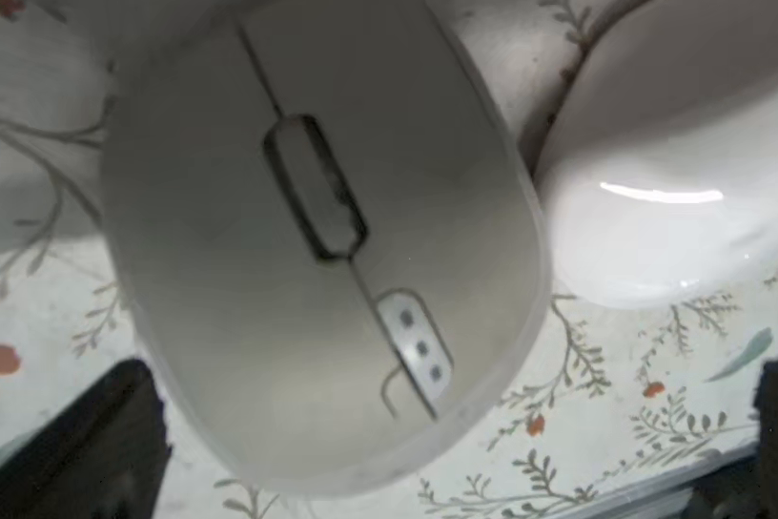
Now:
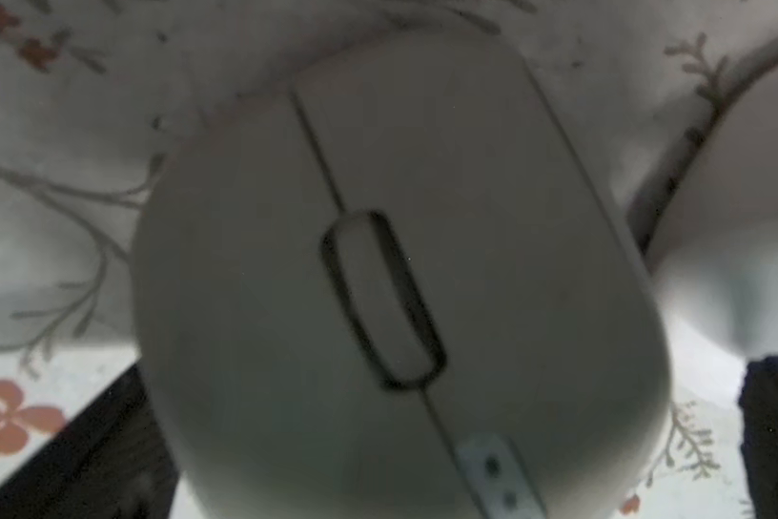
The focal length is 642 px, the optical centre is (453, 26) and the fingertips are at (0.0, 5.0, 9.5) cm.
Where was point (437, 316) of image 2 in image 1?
[360, 199]
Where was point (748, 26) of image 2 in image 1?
out of view
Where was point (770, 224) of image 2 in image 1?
[625, 134]
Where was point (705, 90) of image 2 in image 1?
[573, 35]
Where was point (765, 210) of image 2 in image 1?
[621, 125]
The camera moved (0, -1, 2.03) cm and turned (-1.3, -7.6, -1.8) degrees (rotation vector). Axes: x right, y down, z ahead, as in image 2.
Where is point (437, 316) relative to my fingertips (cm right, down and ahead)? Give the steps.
Same point in image 1: (360, 199)
Lens distortion: small
With the camera's turn undone = (360, 199) rotated by (1.3, 7.6, 1.8) degrees = (441, 180)
Parallax in y = 180 - 316 = -136 px
Pixels from centre = 180 - 26 = 154 px
Depth = (focal length * move down - pixels from centre * move ahead) / parallax = (642 * (-1) - 154 * 2.03) / (-136) = (-642 - 312.62) / (-136) = -954.62 / (-136) = 7.0 cm
Right of the camera: about -0.2 cm
Down from the camera: about 3.0 cm
Offset = (right, down, depth) - fingertips = (-0.2, 3.0, 7.0) - (0.0, 5.0, 9.5) = (-0.2, -2.0, -2.5) cm
Between the fingers? no
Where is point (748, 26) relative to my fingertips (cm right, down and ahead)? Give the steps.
Same point in image 1: out of view, so can't triangulate
Estimated depth: about 10.2 cm
Right of the camera = (x - centre x) * depth / focal length = (748 - 453) * 10.2 / 642 = 4.7 cm
Down from the camera = (y - centre y) * depth / focal length = (26 - 26) * 10.2 / 642 = 0.0 cm
Offset = (right, down, depth) - fingertips = (4.7, 0.0, 10.2) - (0.0, 5.0, 9.5) = (4.7, -5.0, 0.7) cm
Between the fingers? no
